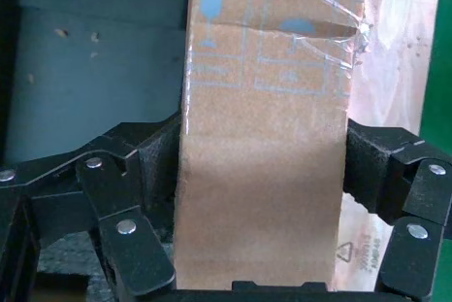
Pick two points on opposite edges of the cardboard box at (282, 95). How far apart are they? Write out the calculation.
Actual span: about 4.9 cm
Opposite edges: (184, 89), (347, 99)
Apparent span = sqrt((347 - 184)^2 + (99 - 89)^2) = 163 px
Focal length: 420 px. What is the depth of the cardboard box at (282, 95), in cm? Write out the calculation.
Distance = focal length * actual span / apparent span = 420 * 4.9 / 163 = 12.6 cm
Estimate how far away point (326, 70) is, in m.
0.128
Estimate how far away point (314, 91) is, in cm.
12.8
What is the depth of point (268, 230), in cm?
13.0
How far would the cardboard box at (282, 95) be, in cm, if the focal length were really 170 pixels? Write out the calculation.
Distance = focal length * actual span / apparent span = 170 * 4.9 / 163 = 5.1 cm
